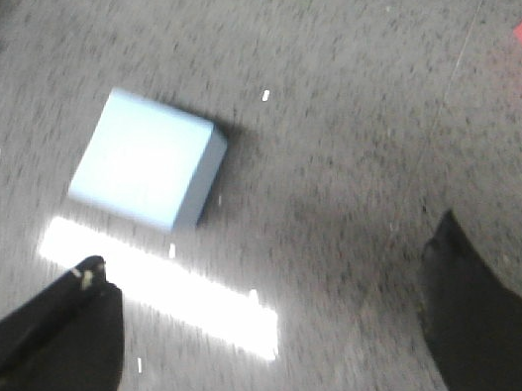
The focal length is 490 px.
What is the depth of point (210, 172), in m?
0.288
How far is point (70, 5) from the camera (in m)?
0.333
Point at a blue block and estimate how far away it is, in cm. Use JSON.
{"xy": [153, 156], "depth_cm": 25.1}
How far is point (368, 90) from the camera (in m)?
0.311
